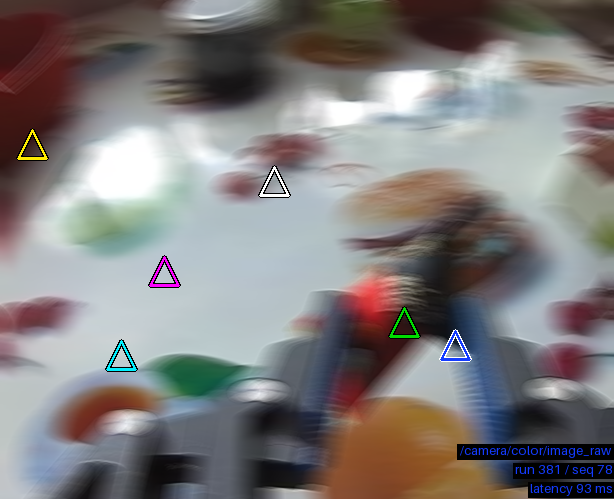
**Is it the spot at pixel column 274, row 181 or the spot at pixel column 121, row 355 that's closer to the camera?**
the spot at pixel column 121, row 355

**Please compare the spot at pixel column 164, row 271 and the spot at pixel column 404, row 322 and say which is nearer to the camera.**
the spot at pixel column 404, row 322

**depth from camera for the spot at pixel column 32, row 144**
282 millimetres

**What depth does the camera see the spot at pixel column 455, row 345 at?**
116 millimetres

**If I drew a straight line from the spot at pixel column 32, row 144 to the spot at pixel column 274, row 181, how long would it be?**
195 millimetres

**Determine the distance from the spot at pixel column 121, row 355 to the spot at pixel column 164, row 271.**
49 millimetres

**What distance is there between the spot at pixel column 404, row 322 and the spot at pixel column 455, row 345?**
17 millimetres

